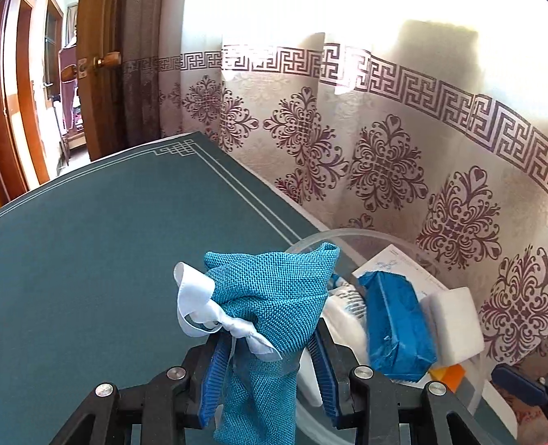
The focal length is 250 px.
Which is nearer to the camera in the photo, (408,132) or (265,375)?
(265,375)

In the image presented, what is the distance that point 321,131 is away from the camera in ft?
0.892

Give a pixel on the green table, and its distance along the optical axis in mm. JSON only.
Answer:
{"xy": [86, 258], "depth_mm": 228}

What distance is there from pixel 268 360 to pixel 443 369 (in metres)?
0.163

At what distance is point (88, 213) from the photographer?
0.285 metres

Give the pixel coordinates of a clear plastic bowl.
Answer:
(471, 385)

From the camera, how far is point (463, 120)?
0.202 meters

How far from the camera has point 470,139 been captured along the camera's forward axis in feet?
0.578

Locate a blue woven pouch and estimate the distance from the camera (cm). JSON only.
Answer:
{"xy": [270, 324], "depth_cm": 8.9}

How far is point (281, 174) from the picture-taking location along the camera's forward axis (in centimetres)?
49.2

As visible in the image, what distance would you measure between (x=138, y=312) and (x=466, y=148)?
1.121 feet

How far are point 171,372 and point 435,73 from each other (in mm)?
349

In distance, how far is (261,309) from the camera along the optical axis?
8.9cm

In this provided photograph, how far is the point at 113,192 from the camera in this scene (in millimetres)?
328

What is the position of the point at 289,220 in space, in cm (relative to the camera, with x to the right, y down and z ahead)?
(1.9, -0.3, 31.7)

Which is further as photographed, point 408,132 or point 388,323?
point 408,132

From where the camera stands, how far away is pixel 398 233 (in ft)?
1.105

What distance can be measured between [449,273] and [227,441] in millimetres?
295

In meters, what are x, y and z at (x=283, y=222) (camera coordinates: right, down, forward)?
(0.011, -0.001, 0.312)

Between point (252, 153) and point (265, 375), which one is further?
point (252, 153)
